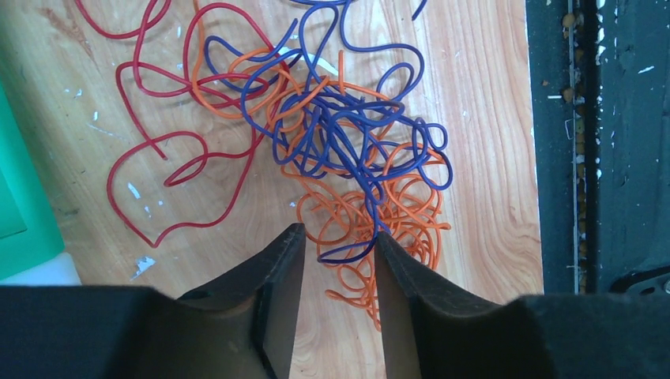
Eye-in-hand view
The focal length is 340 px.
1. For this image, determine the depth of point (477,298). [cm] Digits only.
7.8
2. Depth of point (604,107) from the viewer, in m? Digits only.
0.190
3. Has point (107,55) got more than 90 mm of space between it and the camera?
Yes
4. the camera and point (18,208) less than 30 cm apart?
Yes
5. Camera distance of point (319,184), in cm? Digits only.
17.9
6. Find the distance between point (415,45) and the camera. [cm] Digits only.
16.3
